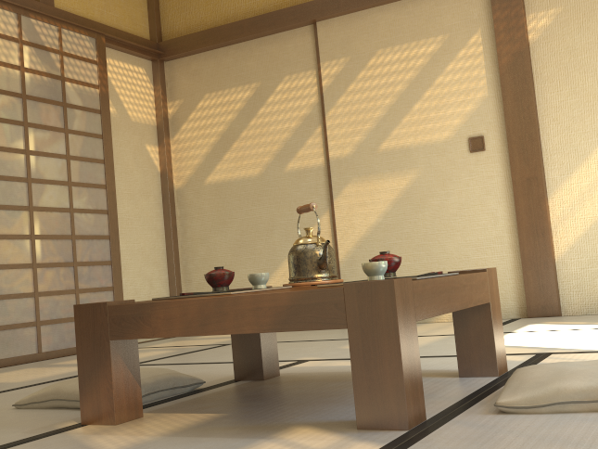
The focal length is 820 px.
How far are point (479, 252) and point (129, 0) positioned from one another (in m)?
3.33

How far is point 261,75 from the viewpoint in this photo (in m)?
6.26

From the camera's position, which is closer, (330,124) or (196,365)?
(196,365)

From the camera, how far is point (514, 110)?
5.31m

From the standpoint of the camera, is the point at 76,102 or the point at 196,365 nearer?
the point at 196,365

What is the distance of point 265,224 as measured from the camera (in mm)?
6222

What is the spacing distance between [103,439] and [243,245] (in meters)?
4.21

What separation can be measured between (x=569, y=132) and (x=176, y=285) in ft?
10.2

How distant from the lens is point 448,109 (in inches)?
220

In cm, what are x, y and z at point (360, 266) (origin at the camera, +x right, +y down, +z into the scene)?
(43, 30, 585)

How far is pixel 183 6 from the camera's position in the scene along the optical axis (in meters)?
6.56

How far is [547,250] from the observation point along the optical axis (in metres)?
5.21

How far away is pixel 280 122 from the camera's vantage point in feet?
20.3

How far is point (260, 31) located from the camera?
615 centimetres

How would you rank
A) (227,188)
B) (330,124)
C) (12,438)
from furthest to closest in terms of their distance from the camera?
(227,188) → (330,124) → (12,438)

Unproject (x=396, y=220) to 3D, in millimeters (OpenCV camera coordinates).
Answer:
(668, -30, 5734)

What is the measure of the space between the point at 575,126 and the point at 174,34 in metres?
3.18

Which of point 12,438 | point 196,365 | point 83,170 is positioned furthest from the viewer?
point 83,170

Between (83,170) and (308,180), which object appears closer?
(83,170)

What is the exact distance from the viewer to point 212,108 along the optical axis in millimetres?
6454

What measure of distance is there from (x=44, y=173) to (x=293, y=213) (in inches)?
73.2

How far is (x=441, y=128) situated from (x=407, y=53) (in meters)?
0.59

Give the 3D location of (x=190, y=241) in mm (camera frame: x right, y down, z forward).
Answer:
(-866, 137, 6527)
